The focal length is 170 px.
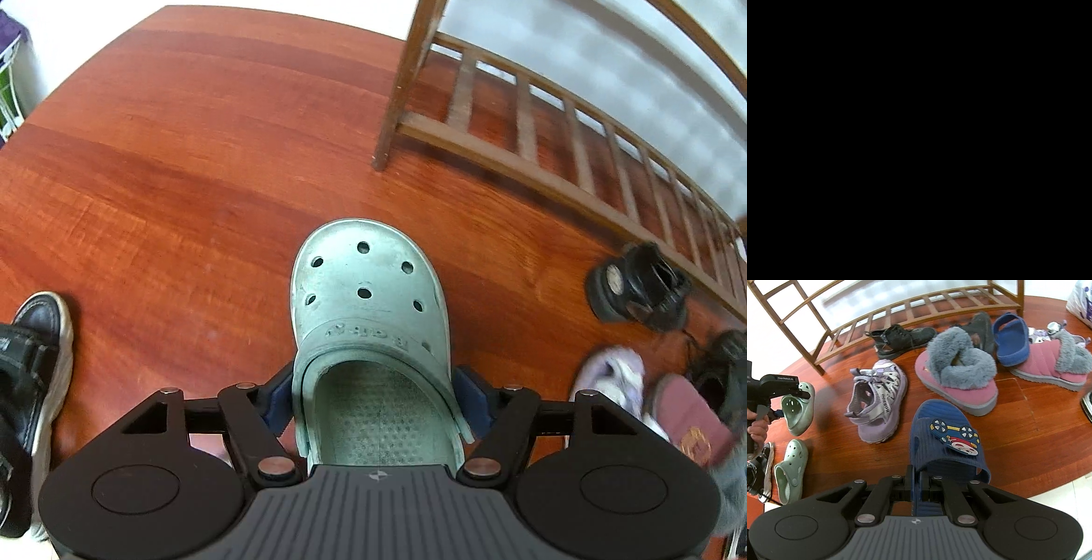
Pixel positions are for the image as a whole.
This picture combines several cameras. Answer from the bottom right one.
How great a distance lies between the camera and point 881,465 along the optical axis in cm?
28.5

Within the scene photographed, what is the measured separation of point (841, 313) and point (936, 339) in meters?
0.574

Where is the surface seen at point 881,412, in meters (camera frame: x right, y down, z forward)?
(-0.064, -0.013, 0.284)

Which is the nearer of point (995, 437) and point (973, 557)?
point (973, 557)

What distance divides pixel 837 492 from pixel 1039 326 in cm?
60.9

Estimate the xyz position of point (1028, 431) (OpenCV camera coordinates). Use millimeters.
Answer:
(184, 17, 246)

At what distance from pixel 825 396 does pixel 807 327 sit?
462 mm

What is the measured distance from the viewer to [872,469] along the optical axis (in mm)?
285

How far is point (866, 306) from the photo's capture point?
0.557m

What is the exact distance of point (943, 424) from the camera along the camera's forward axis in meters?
0.154

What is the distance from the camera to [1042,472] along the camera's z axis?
0.206m

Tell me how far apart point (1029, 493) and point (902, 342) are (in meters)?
0.406

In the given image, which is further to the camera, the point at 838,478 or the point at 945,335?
the point at 838,478

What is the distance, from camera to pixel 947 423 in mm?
156

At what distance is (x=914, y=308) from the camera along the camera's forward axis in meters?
0.581

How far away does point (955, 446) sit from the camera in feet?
0.426

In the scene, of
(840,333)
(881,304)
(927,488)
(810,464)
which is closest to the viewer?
(927,488)
